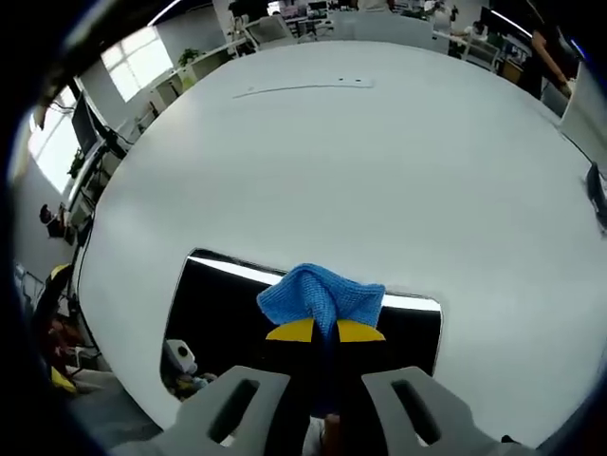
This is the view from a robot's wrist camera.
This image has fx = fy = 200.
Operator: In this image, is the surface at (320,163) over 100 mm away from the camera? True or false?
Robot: true
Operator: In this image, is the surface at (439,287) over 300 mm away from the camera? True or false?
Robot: false
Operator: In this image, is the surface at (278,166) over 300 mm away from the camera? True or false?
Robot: false
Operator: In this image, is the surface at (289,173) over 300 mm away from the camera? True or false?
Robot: false
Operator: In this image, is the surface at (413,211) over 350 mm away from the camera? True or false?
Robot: false
